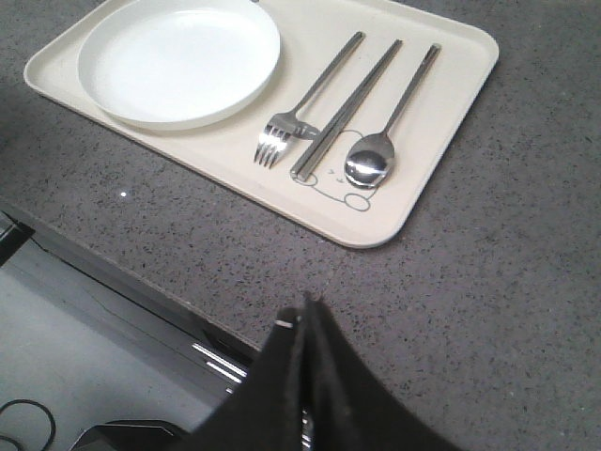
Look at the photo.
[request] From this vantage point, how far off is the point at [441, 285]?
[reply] 31.5 cm
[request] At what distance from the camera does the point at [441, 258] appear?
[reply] 32.5 cm
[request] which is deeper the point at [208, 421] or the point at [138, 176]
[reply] the point at [138, 176]
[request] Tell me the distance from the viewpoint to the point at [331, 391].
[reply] 7.6 cm
